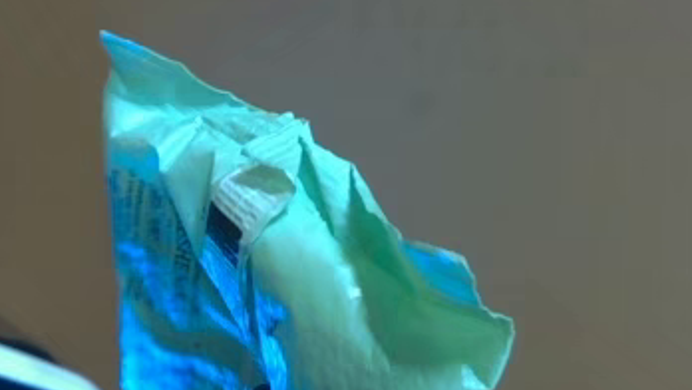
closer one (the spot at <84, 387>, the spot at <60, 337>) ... The spot at <84, 387>.
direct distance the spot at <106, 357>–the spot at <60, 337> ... 21 millimeters.
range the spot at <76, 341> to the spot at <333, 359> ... 230 millimeters.
